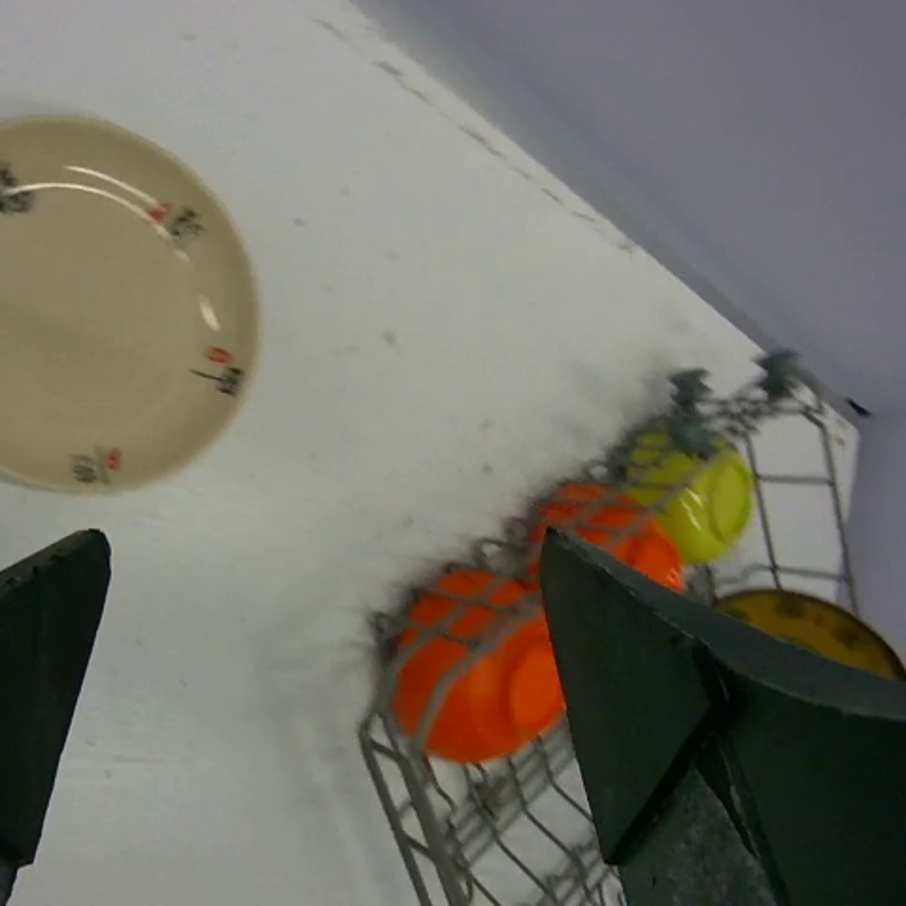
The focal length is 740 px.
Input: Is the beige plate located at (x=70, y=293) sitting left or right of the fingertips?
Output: left
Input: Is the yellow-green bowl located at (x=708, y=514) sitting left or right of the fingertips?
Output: right
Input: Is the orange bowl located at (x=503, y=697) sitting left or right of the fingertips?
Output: right
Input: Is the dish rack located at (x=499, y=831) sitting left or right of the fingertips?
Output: right
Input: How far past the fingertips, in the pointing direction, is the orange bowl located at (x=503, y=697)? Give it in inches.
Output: 3.1
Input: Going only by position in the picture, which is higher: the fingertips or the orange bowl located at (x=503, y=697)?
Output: the fingertips
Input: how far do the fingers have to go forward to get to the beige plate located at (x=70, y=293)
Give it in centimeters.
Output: 17.9
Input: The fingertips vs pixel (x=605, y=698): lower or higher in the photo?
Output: higher
